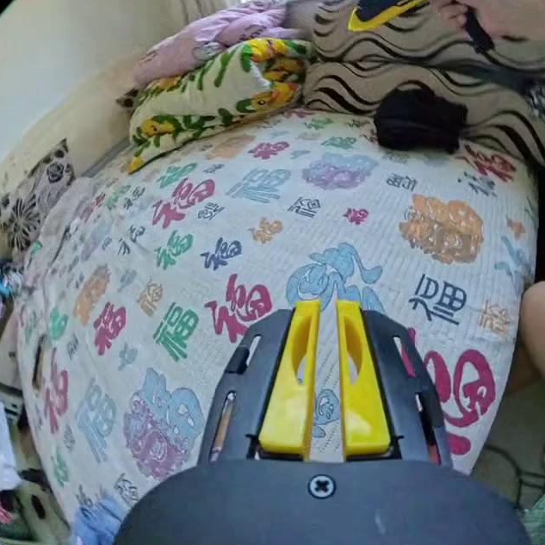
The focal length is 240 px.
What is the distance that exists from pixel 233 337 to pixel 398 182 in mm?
630

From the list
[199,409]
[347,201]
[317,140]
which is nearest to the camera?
[199,409]

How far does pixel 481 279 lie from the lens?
1.309 ft

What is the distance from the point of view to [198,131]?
1.26 metres

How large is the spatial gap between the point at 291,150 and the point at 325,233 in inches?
19.68

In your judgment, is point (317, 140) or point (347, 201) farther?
point (317, 140)

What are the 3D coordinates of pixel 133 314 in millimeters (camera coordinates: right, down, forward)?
(-406, 110, 649)

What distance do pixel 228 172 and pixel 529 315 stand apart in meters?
1.04

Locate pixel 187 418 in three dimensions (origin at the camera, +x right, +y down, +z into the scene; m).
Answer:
(-0.188, 0.286, 0.430)

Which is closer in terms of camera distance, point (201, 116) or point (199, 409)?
point (199, 409)

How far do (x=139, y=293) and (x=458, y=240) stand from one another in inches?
35.01

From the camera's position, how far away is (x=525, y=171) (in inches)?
21.51

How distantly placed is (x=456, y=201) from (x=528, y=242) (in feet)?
0.81

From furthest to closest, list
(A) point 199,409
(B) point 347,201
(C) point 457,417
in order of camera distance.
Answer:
(B) point 347,201 > (A) point 199,409 > (C) point 457,417

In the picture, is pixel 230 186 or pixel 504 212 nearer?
pixel 504 212

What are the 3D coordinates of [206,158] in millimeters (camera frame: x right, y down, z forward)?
(-324, -521, 1064)

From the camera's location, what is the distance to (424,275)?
0.45m

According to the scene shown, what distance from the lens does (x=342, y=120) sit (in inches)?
39.04

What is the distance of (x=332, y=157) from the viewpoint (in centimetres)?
79.5

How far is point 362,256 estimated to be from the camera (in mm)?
517

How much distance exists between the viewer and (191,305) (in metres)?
0.58

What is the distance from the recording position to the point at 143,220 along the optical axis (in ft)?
2.98

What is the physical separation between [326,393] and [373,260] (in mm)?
299
